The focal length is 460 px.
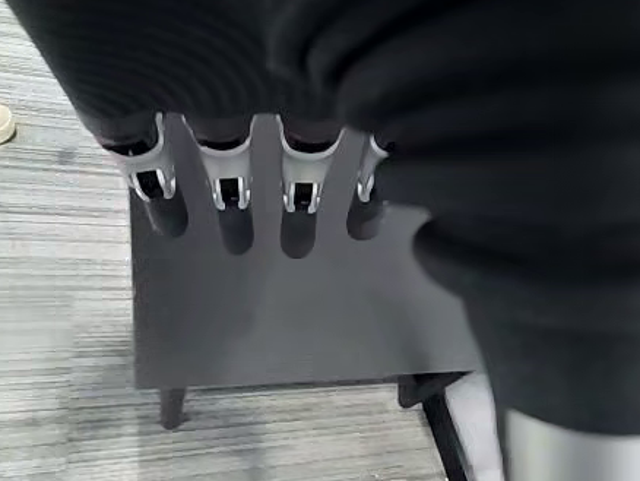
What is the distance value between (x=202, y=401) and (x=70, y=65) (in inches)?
24.63

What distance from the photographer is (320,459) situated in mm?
637

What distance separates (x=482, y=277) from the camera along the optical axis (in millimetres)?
65

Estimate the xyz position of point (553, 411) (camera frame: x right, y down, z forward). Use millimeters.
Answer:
(32, 23, 63)

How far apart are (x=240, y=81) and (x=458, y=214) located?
36mm

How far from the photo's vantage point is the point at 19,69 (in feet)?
2.933

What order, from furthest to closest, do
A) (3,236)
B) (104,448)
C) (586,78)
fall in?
(3,236) > (104,448) > (586,78)

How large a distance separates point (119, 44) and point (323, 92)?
29mm

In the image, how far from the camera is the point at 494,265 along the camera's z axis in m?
0.063

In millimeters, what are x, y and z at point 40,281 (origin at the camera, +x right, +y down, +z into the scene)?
(-417, 60, 648)

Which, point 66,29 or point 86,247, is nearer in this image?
point 66,29

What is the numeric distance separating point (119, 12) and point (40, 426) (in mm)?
633

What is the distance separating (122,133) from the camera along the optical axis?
3.89 inches

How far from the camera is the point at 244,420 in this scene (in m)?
0.632

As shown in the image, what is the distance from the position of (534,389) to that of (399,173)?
0.036 meters

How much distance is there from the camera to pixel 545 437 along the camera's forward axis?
66mm

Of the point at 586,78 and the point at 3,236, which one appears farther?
the point at 3,236

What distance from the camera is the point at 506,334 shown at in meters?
0.065

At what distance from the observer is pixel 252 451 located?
609mm

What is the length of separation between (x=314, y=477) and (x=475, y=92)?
667 millimetres

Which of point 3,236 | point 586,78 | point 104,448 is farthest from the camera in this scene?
point 3,236

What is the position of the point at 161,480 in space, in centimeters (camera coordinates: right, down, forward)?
(-20.6, 31.1, 54.4)

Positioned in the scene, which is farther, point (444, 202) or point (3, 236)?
point (3, 236)
